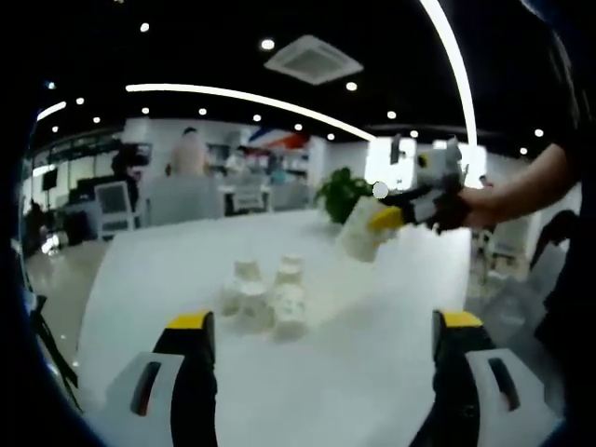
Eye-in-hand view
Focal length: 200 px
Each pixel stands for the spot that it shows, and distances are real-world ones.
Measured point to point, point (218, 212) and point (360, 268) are 91.5 cm apart.
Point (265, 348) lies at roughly 27.3 cm from the camera.
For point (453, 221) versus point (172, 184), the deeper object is point (172, 184).
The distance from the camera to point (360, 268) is 60.7 cm.
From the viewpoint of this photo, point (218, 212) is 109.1 cm away.
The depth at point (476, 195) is 24.3 cm.
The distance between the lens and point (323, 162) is 672.5 cm.
